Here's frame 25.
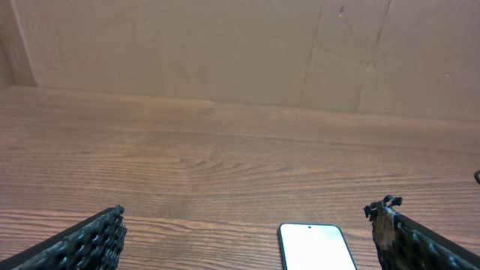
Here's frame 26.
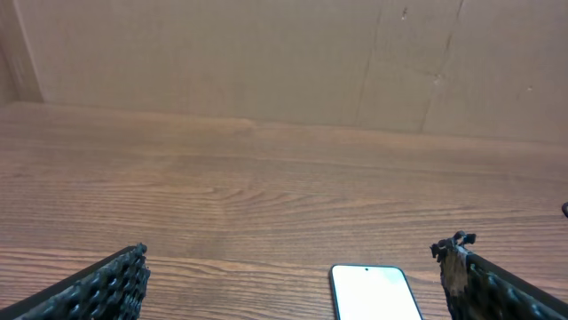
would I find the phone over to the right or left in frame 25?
Right

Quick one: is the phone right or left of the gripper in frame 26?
Right

